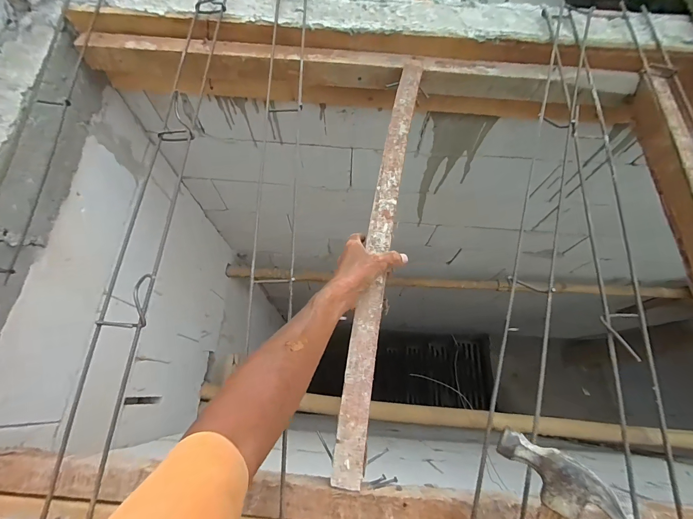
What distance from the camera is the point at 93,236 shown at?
769 millimetres

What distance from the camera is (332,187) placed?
1151 millimetres

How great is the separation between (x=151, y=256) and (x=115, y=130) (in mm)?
372

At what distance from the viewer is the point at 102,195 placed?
2.611ft

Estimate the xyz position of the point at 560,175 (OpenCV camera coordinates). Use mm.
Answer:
(678, -267, 1051)

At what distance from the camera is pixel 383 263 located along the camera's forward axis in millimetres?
466

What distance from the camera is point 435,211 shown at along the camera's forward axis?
1418 mm

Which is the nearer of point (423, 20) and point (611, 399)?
point (423, 20)

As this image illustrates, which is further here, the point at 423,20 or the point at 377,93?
the point at 377,93

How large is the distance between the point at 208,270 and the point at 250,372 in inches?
48.18

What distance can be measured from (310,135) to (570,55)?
0.611 metres

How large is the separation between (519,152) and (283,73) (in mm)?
774

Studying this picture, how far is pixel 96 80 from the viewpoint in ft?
2.425

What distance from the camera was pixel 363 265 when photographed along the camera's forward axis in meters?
0.451

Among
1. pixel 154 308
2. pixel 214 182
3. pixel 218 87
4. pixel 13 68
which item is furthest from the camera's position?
pixel 214 182

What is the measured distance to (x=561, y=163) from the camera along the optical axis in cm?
100.8

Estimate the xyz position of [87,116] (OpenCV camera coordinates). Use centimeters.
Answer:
(-57.4, -31.7, 73.3)

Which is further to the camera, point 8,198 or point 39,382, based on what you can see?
point 39,382

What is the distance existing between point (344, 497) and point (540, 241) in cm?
126.1

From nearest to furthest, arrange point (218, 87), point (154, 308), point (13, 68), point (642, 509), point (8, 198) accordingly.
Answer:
1. point (642, 509)
2. point (8, 198)
3. point (13, 68)
4. point (218, 87)
5. point (154, 308)

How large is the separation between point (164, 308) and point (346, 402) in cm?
91.9

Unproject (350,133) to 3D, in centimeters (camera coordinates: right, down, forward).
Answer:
(1.2, -35.0, 91.9)

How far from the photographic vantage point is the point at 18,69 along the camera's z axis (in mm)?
628
